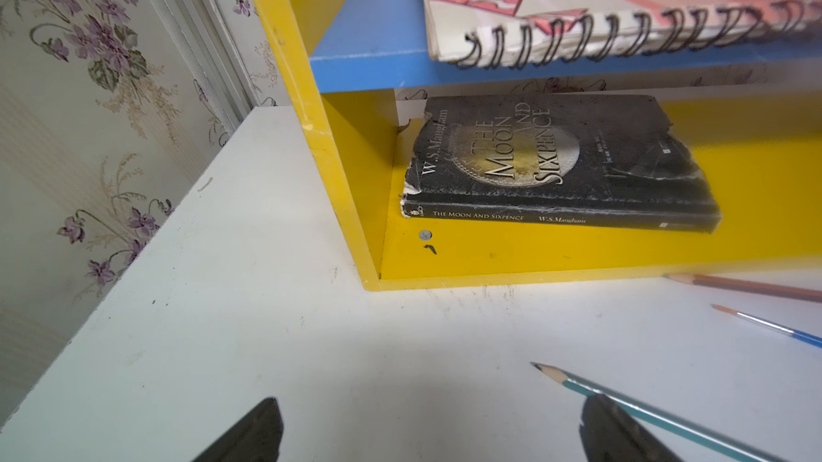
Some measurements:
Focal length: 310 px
Query: With 6 centimeters more along my pointing direction, would I still be short of the teal pencil @ [717, 439]? (yes/no)
Result: No.
Query: To aim straight at the teal pencil @ [717, 439], how far up or down in the gripper frame should the gripper travel? Tell me briefly.
Result: Just 6.2 centimeters down.
Query: right shift needed to reach the teal pencil @ [717, 439]? (yes/no)
Result: Yes.
